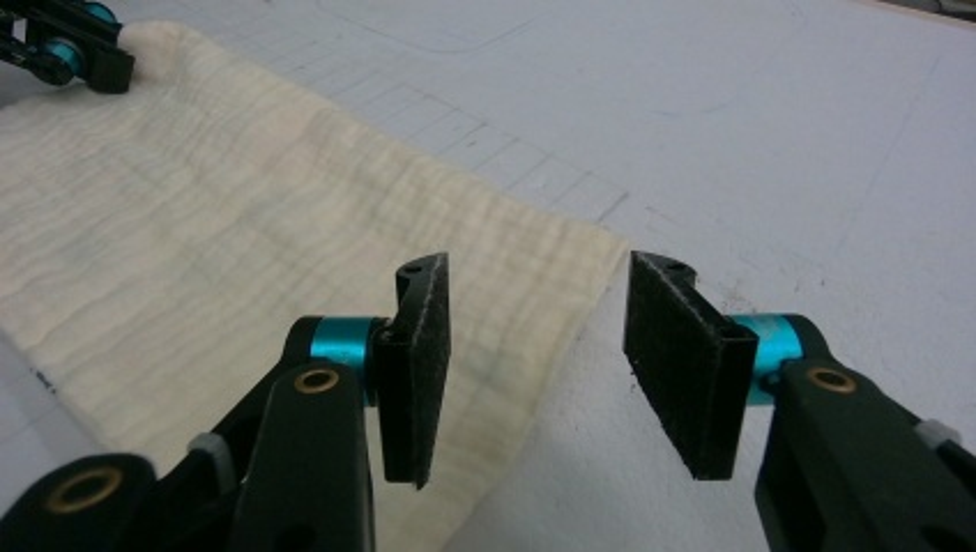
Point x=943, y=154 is 0.0 centimetres above the work surface.
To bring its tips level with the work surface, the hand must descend 4.5 centimetres.
